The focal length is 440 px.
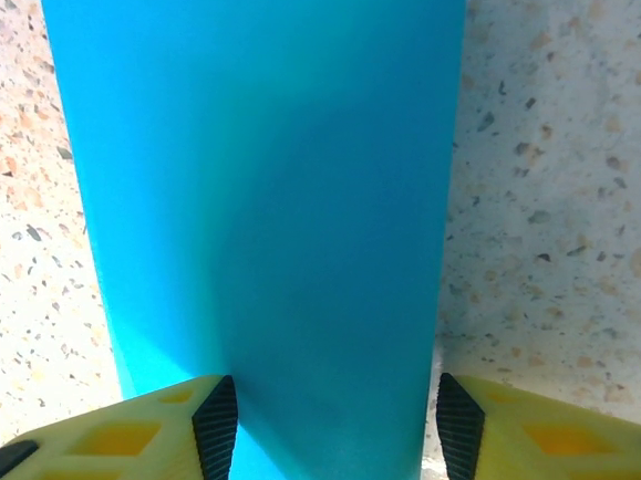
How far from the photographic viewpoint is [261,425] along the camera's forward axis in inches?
4.29

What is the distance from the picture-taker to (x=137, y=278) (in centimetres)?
10.7

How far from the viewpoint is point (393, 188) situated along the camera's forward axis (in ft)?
0.272

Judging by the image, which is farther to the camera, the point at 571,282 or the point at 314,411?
the point at 314,411

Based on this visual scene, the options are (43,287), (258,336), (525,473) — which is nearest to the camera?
(525,473)

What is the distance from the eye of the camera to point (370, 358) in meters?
0.095

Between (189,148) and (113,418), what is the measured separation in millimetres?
53

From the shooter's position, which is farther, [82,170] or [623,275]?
[82,170]

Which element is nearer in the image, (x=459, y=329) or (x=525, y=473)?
(x=525, y=473)

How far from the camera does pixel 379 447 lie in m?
0.103

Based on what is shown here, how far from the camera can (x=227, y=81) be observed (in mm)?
84

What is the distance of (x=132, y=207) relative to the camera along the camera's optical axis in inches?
3.94

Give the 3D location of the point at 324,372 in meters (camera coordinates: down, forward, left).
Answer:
(0.030, 0.099, -0.001)

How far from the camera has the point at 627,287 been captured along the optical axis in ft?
0.262

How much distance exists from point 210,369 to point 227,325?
0.014 meters

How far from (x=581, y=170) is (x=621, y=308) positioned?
29 millimetres

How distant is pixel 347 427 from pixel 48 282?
0.294 ft

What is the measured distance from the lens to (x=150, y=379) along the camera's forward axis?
11.8cm

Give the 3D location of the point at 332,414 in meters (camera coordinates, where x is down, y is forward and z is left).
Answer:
(0.041, 0.103, -0.003)

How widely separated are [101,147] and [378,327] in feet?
0.241

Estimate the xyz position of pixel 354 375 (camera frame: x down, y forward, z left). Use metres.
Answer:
(0.031, 0.098, -0.008)

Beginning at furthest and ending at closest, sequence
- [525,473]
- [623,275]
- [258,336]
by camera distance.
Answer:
1. [258,336]
2. [623,275]
3. [525,473]

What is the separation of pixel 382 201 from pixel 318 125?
1.9 cm
